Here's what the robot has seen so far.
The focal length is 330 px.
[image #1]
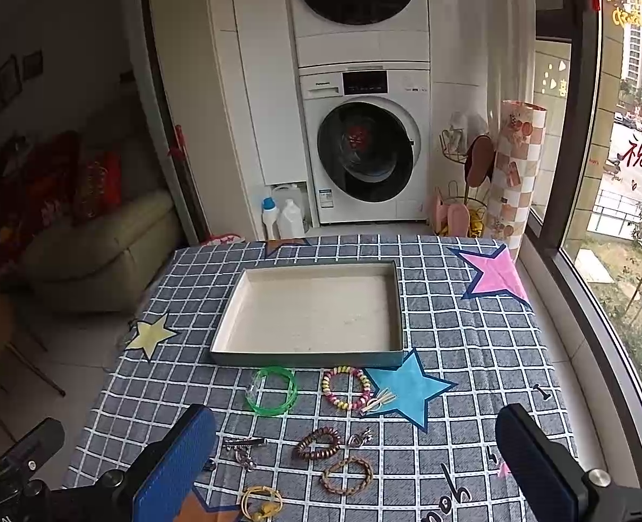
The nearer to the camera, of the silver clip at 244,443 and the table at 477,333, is the silver clip.
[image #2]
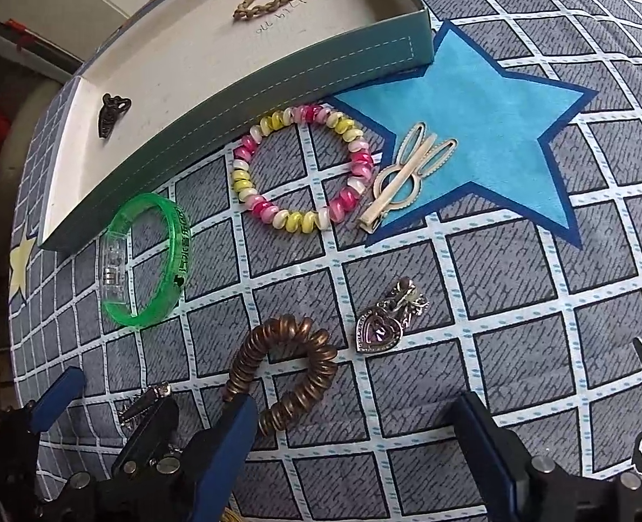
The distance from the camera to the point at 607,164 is 101 mm.
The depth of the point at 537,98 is 117 mm.
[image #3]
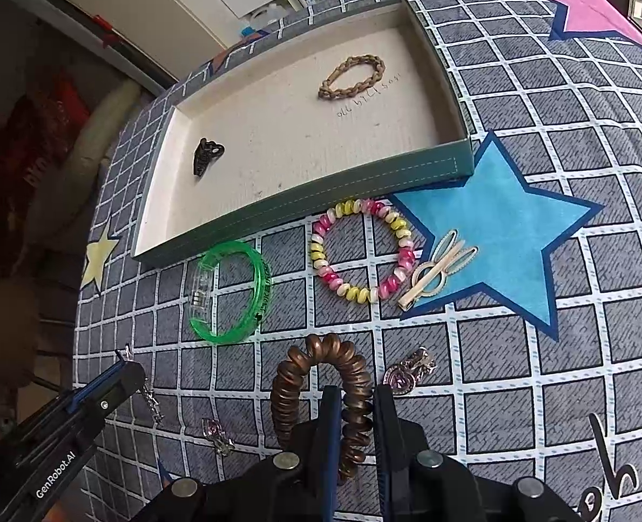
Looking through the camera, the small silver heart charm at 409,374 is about 163 mm away.
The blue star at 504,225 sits 169 mm from the camera.
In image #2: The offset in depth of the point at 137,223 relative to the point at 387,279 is 62 mm.
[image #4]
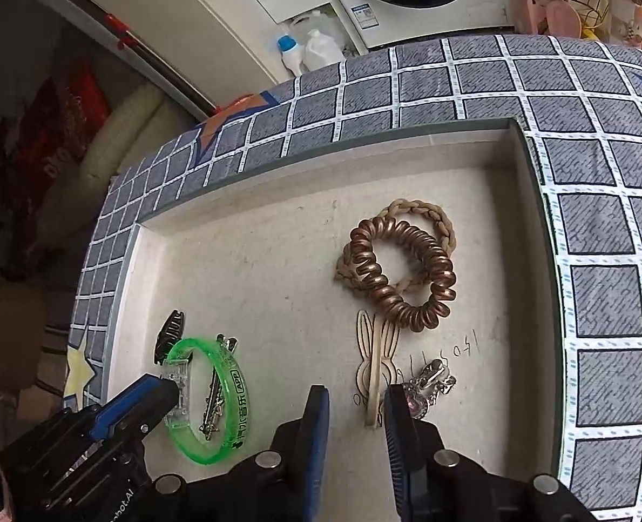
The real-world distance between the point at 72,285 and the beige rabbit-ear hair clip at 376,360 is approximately 1844 mm.
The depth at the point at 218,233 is 239 mm.
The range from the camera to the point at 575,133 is 139 mm.
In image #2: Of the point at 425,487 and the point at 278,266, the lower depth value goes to the point at 425,487.
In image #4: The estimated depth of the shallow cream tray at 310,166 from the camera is 184 mm.
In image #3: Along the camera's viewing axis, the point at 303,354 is 126 mm out.
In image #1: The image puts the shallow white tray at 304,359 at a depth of 454 mm.
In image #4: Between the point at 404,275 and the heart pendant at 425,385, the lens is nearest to the heart pendant at 425,385.
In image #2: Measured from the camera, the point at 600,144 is 103 mm away.
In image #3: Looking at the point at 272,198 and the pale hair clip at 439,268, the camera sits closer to the pale hair clip at 439,268.
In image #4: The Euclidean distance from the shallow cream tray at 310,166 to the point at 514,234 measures 114 mm.
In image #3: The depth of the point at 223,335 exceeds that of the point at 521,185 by 51 mm.
